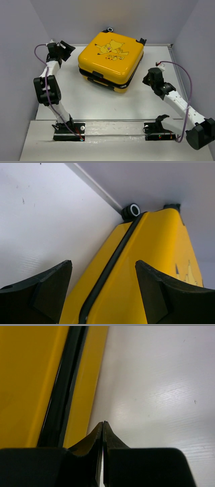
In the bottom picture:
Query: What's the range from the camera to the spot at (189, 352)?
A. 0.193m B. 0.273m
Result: B
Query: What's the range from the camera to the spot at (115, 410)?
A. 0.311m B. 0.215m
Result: A
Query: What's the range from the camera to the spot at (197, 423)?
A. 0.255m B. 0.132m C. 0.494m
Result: A
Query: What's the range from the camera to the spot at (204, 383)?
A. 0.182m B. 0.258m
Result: B
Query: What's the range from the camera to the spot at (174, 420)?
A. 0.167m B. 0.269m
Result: B
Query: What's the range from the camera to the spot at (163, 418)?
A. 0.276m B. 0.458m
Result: A
